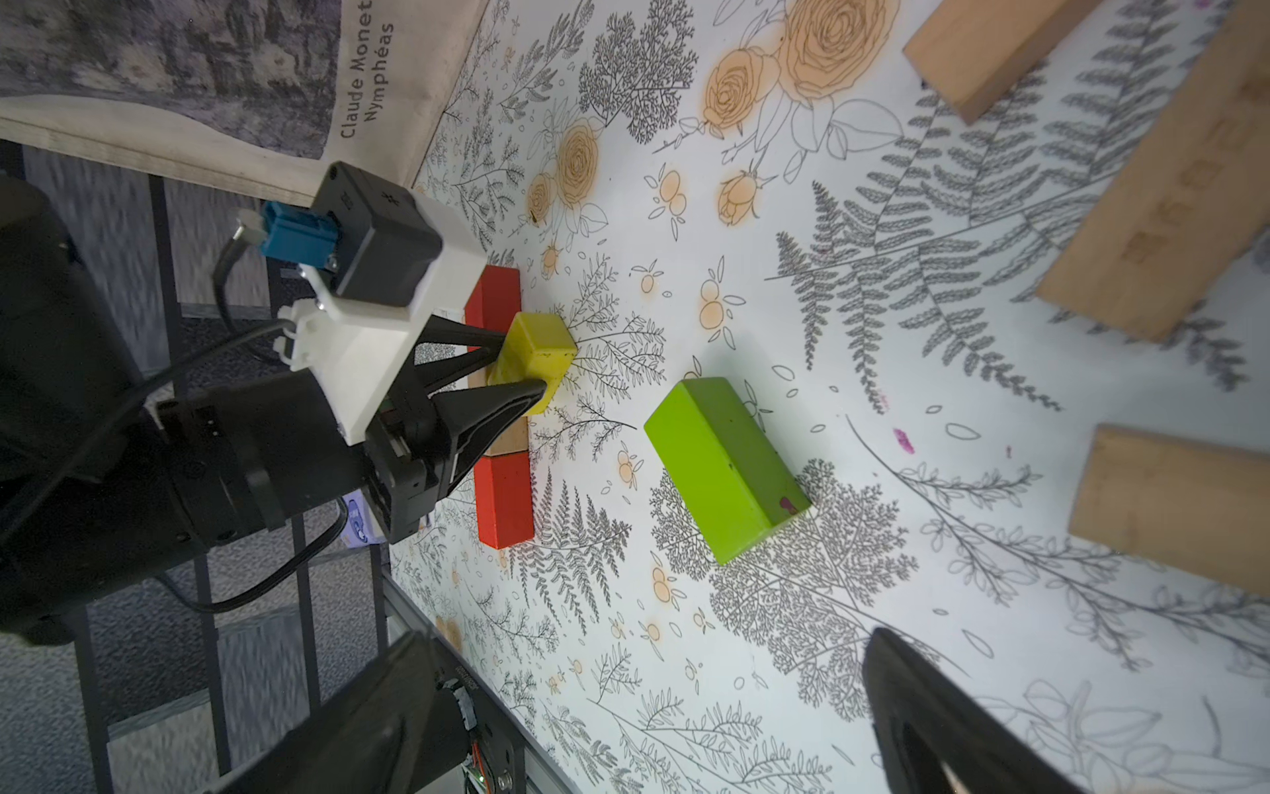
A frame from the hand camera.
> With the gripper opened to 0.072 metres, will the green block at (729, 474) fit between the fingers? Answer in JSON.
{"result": true}
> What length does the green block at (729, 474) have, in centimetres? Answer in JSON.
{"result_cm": 6.1}
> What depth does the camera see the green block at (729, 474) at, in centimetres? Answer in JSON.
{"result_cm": 15.9}
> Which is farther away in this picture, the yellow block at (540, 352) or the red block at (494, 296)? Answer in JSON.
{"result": "red block"}
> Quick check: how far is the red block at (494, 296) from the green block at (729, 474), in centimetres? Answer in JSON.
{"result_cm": 20.9}
